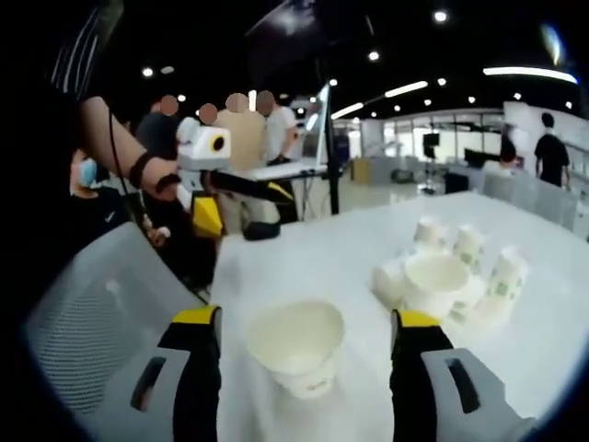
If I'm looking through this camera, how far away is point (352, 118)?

about 16.2 feet

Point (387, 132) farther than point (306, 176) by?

about 13.6 feet

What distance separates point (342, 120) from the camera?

about 16.3 feet

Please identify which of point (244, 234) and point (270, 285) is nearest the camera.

point (270, 285)

